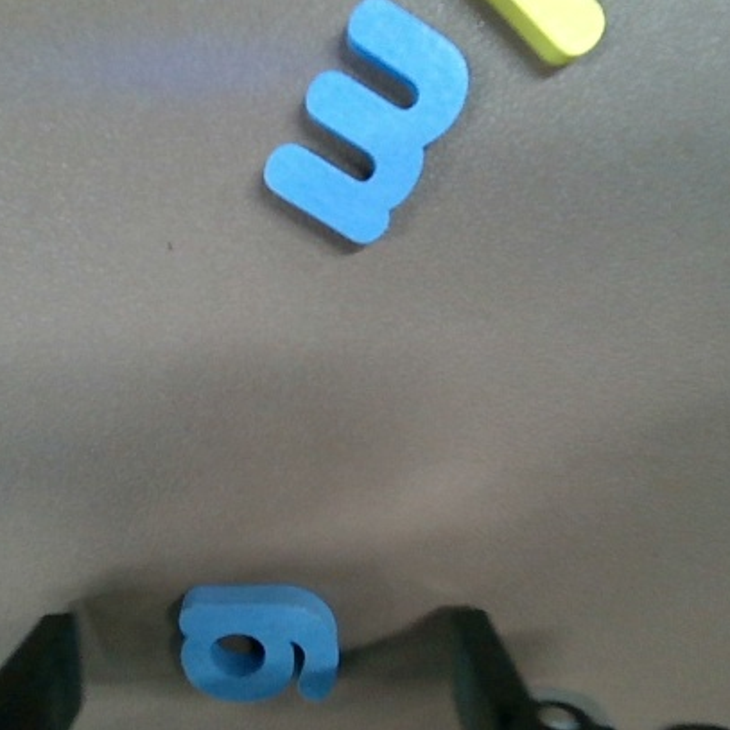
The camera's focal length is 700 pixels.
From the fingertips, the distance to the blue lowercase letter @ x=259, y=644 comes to 0.5in.
